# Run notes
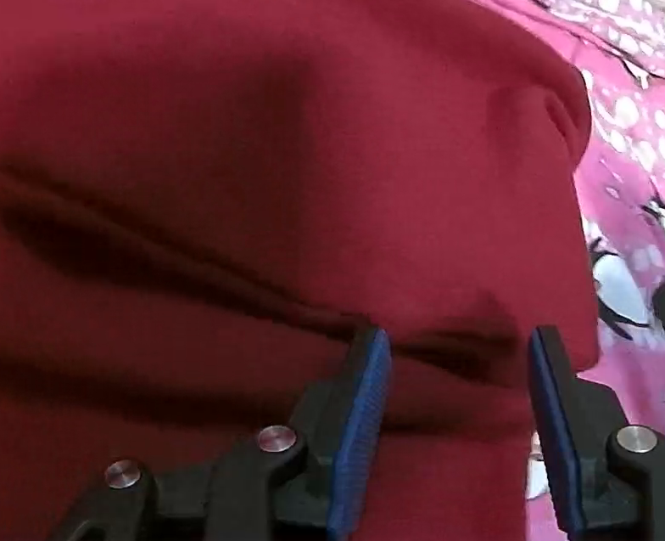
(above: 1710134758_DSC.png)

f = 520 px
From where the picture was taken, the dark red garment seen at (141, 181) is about 11 cm away.
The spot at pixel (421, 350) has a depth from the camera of 13 cm.
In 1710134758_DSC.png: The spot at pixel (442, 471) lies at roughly 13 cm from the camera.
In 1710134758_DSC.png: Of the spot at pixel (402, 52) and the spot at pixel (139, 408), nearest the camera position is the spot at pixel (139, 408).
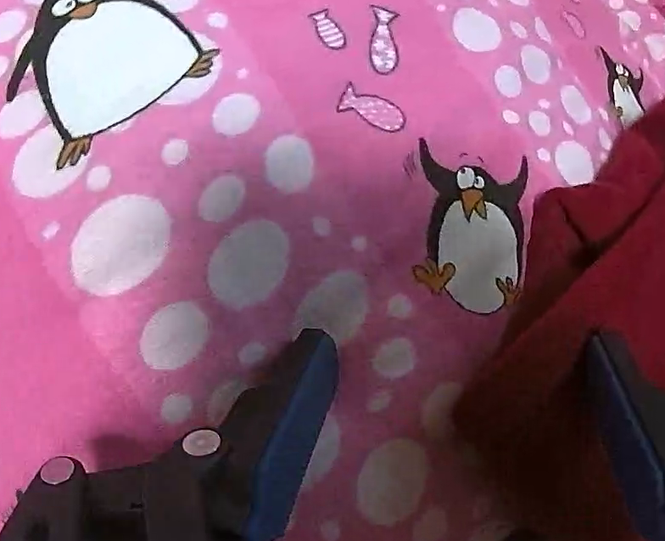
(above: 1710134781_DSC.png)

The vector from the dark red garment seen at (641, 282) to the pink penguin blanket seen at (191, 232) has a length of 12 cm.
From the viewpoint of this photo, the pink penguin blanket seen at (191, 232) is 11 cm away.
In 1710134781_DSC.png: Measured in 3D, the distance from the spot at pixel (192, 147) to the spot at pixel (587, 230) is 11 cm.
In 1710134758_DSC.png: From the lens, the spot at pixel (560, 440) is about 8 cm away.
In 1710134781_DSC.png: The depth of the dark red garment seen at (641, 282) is 13 cm.
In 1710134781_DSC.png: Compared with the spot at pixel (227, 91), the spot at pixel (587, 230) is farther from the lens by 2 cm.
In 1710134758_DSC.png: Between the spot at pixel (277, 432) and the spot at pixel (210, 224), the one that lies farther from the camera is the spot at pixel (210, 224).
